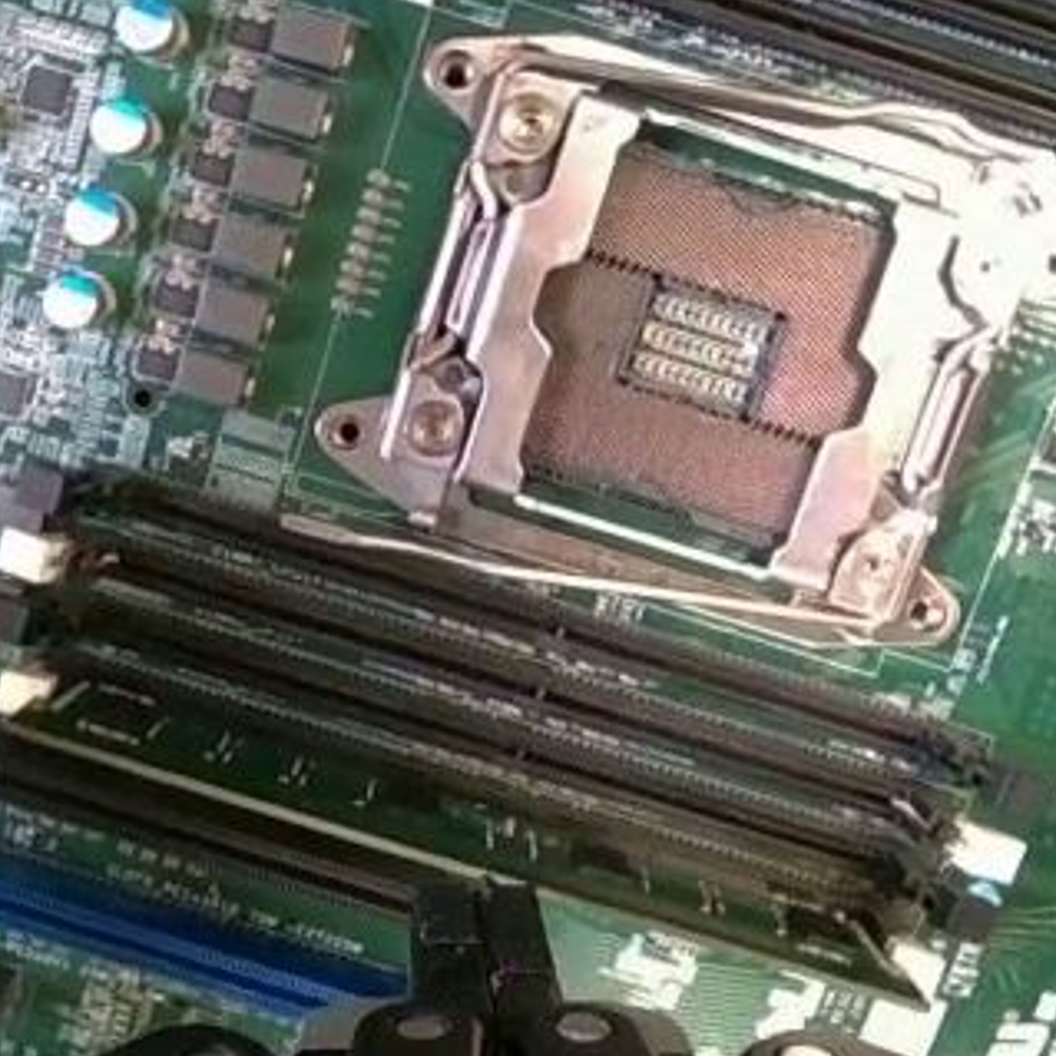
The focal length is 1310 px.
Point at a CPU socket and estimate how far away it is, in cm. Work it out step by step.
Pixel: (723, 302)
Opposite edges: (435, 268), (975, 400)
Apparent size = sqrt((975 - 435)**2 + (400 - 268)**2) = 556 px
Actual size ~ 8.2 cm
Depth = focal length * actual size / apparent size = 1310 * 8.2 / 556 = 19.3 cm
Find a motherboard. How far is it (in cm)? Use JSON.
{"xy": [458, 336], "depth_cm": 19.3}
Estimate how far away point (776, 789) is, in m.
0.204
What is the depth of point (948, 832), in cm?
19.2
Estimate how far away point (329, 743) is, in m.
0.205
